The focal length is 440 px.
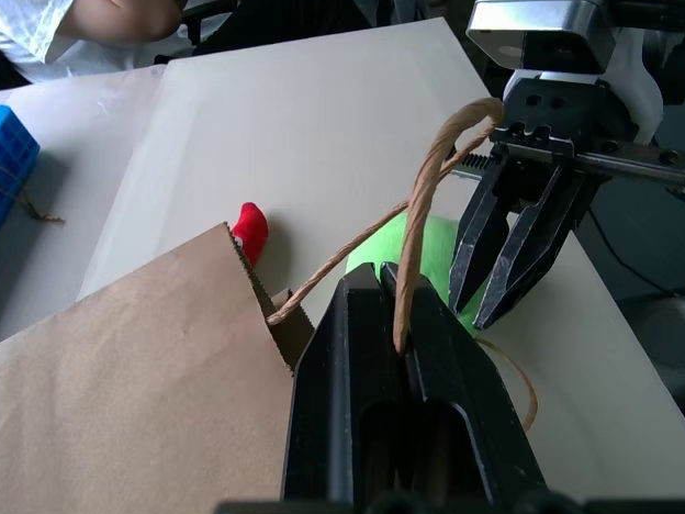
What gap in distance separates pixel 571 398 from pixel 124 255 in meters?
0.340

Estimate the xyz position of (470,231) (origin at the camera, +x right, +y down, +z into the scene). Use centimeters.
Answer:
(5.4, -1.1, 18.4)

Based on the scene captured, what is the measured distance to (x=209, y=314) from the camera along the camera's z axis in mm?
129

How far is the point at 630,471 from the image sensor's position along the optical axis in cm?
21.3

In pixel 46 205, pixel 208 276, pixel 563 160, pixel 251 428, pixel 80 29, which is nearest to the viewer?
pixel 251 428

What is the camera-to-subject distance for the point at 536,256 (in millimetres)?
166

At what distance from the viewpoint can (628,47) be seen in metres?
0.174

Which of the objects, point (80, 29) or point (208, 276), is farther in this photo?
point (80, 29)

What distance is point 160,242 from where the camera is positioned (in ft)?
1.192

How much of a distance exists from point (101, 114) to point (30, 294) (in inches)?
10.66

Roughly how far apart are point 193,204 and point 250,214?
0.280ft

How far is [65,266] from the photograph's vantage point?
1.179 feet

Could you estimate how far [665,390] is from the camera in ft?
0.762

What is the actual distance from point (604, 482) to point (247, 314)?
20.4 cm

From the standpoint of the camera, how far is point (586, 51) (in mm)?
153

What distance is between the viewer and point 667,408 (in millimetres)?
227

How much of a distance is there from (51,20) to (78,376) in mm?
760

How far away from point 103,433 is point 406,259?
0.101 metres

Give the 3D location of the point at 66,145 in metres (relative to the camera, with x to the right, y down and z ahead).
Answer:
(-0.309, -0.125, 0.480)

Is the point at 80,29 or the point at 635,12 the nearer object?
the point at 635,12

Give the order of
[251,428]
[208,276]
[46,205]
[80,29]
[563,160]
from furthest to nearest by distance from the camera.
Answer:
[80,29], [46,205], [563,160], [208,276], [251,428]

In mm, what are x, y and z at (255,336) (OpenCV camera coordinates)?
(-24, 21, 117)
